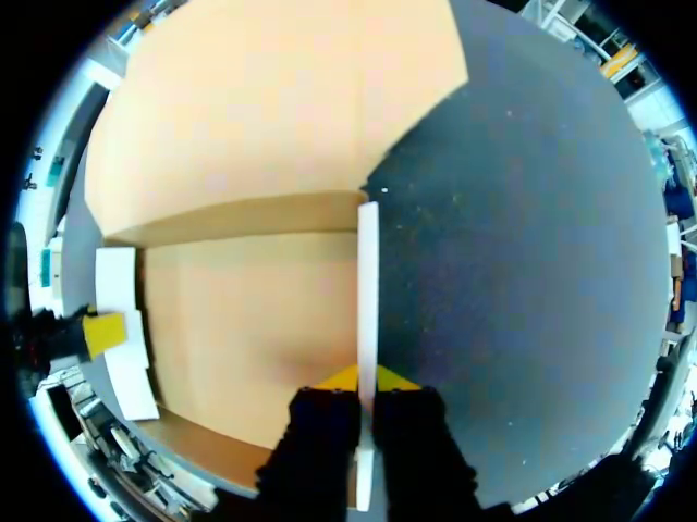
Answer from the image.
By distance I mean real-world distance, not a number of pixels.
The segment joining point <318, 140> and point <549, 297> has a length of sixteen centimetres.
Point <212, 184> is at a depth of ten centimetres.
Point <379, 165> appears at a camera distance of eleven centimetres.
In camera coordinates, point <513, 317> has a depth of eleven centimetres.
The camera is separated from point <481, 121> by ten centimetres.
